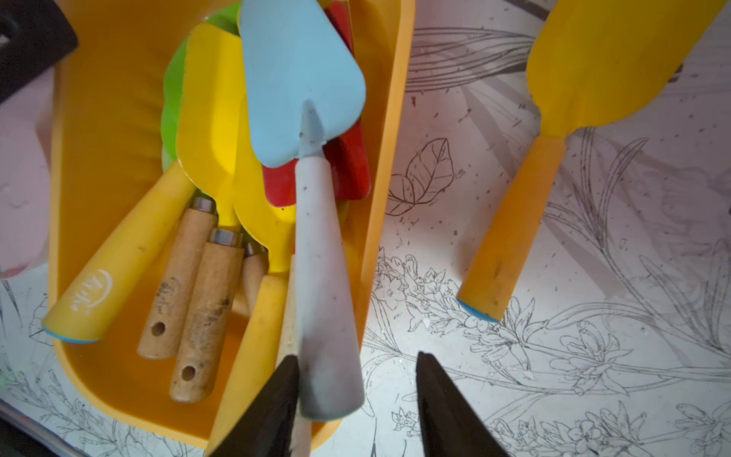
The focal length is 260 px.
A straight line from the yellow shovel at (x=514, y=237) to the blue-bladed shovel at (x=301, y=79) would be 13.4 centimetres long.
distance from point (x=348, y=386) to point (x=562, y=199) is roughly 16.4 centimetres
As the crow flies, point (x=464, y=55) to point (x=450, y=344) is 17.5 centimetres.
The camera is separated from point (x=647, y=275) by 15.6 centimetres.
